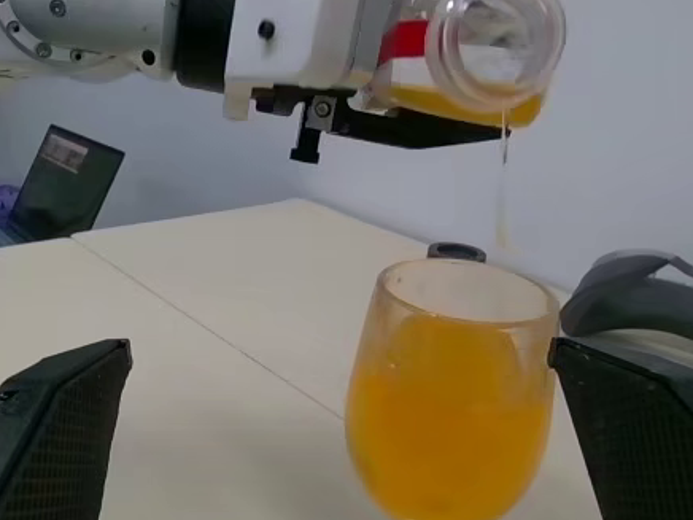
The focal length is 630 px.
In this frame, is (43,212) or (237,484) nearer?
(237,484)

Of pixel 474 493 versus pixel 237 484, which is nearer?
pixel 474 493

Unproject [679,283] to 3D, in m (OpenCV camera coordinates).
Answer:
(0.282, 0.022, 0.557)

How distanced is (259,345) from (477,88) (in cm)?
35.0

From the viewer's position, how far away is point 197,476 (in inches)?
13.10

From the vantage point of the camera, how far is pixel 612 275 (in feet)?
1.853

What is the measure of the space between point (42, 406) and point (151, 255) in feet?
2.086

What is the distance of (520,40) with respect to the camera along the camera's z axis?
7.60 inches

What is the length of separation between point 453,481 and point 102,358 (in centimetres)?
13.5

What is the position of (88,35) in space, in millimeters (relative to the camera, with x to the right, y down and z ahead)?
(-89, -77, 211)

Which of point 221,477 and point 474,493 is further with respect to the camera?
point 221,477

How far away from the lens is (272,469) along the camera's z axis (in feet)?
1.143

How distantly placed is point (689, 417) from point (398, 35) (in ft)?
0.497

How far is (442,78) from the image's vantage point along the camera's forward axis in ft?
0.635

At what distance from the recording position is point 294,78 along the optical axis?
178mm

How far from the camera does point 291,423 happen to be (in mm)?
397

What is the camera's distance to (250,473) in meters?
0.343

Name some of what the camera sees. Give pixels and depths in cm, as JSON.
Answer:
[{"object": "bottle", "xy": [496, 42], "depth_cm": 19.3}, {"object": "orange drink", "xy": [444, 426], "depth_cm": 18.8}]
